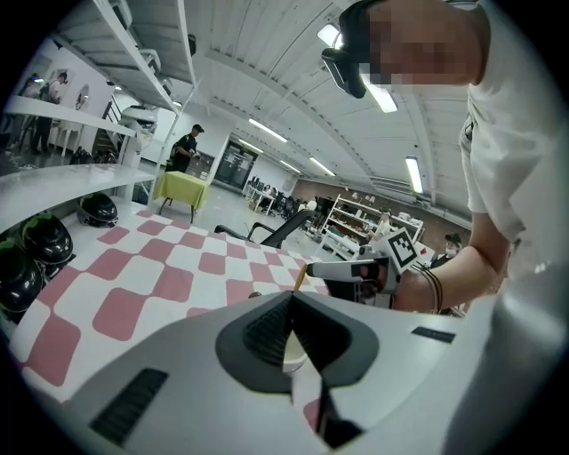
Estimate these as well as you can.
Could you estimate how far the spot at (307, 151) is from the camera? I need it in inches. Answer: 176.5 inches
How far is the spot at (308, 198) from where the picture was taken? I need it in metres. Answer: 5.113 metres
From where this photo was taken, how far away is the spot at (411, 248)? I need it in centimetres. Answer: 18.9 centimetres
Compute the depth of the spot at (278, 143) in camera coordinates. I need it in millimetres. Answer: 4493 millimetres
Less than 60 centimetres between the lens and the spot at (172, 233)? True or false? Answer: true
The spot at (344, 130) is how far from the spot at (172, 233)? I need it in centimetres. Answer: 342.1 centimetres
